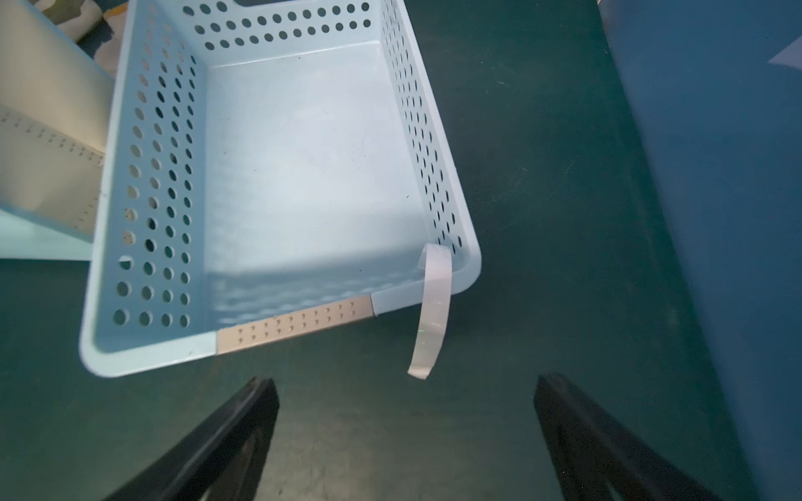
(1) What about the loose tape strip, within 50 mm of the jaw tips?
A. Yes
B. No
Solution: B.
